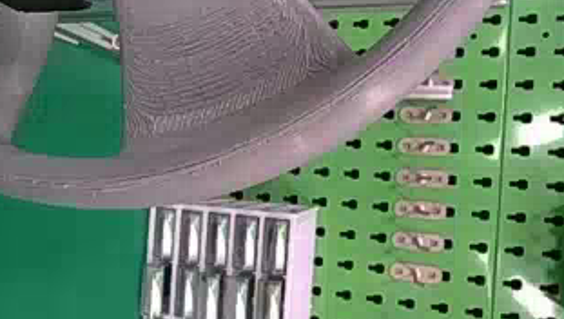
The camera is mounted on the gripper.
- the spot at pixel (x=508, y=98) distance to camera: 58.4 centimeters
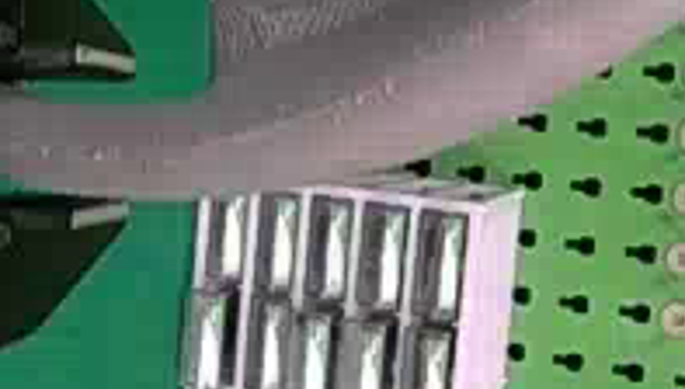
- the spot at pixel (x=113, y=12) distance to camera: 49.3 centimeters
